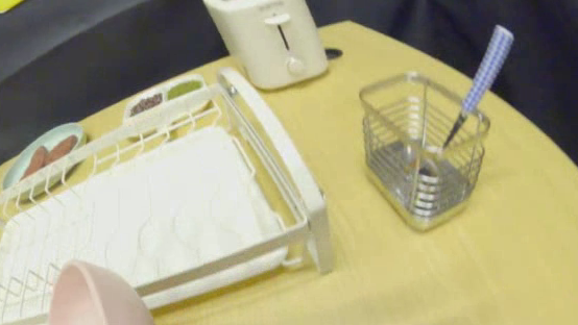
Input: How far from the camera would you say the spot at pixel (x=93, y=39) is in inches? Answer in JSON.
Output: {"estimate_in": 24.5}
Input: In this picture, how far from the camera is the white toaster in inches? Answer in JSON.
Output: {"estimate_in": 17.2}
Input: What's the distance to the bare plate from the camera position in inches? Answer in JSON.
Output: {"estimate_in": null}
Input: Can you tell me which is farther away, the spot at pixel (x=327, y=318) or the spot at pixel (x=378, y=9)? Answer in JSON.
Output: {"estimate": "spot at pixel (x=378, y=9)"}
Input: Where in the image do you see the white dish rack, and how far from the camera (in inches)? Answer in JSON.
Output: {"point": [122, 235], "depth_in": 12.3}
